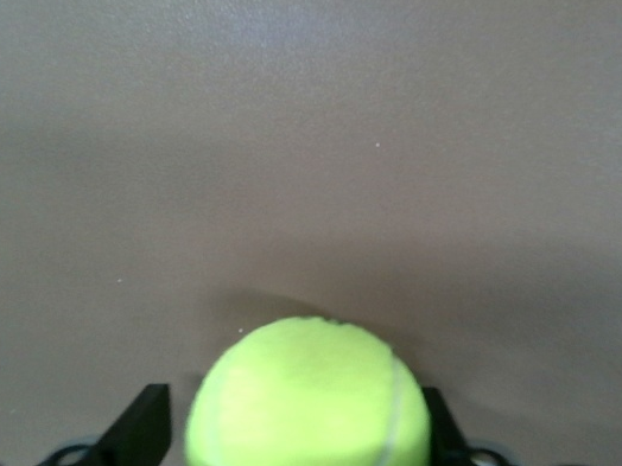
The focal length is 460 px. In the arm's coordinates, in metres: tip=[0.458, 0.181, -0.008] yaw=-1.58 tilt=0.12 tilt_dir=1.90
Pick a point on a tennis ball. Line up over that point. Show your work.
Tennis ball: at (310, 420)
Spot straight below the gripper: (296, 401)
Error right in the image: about 0.012 m
Error up in the image: about 0.020 m (measured in the arm's xy plane; from this camera angle, the point appears below the landing spot)
Image right, in the arm's axes = (cos(yaw), sin(yaw)) = (cos(-1.58), sin(-1.58)) = (-0.009, -1.000)
Image up, in the arm's axes = (-sin(yaw), cos(yaw)) = (1.000, -0.009)
Move = error right * image right + error up * image up = 0.012 * (-0.009, -1.000) + 0.020 * (1.000, -0.009) = (0.020, -0.012) m
Target = tip + move = (0.458, 0.181) + (0.020, -0.012) = (0.478, 0.169) m
Distance to move = sqrt(0.020^2 + (-0.012)^2) = 0.023 m
Lined up already (within 0.02 m)? 0.023 >= 0.02, so no
